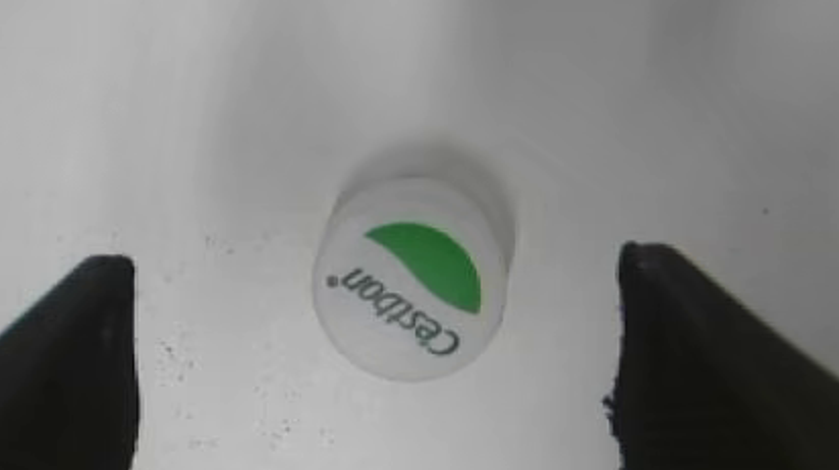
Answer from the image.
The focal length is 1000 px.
| fingers to the white cap forward along the tool axis | 28 mm. |
| the white cap lateral position vs fingertips | Right by 6 mm. |
